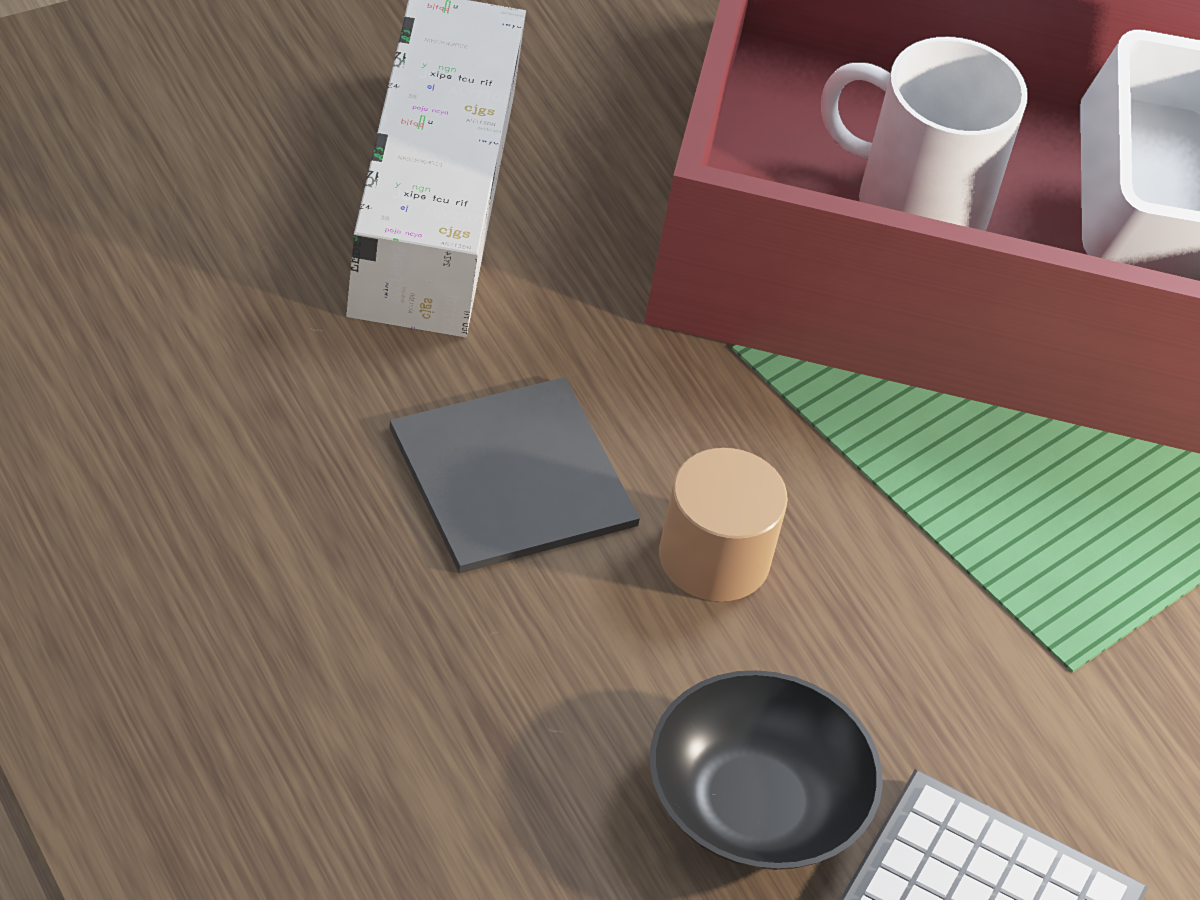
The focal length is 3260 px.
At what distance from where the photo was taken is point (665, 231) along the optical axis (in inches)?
69.82

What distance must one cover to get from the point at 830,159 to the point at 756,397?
191 mm

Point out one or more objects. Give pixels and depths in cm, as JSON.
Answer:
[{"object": "box", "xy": [435, 166], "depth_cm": 179.6}, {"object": "cylinder", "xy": [722, 524], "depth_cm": 167.8}]

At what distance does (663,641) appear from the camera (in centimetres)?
169.7

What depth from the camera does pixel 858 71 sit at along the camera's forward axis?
1.86m

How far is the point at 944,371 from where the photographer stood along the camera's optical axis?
1.81 meters

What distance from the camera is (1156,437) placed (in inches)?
71.60

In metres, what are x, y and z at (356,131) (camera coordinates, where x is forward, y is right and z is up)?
(1.903, -0.142, 0.186)

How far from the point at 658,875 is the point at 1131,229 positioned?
0.47 m

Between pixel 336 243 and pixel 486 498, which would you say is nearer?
pixel 486 498

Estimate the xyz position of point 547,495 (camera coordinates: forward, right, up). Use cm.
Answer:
(174.0, -2.8, -2.4)

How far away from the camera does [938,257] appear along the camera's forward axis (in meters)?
1.75

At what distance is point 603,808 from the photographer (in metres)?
1.63

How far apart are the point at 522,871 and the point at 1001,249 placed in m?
0.42

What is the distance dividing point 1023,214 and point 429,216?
1.223ft

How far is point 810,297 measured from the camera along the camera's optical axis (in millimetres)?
1790

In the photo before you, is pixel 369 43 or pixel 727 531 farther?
pixel 369 43
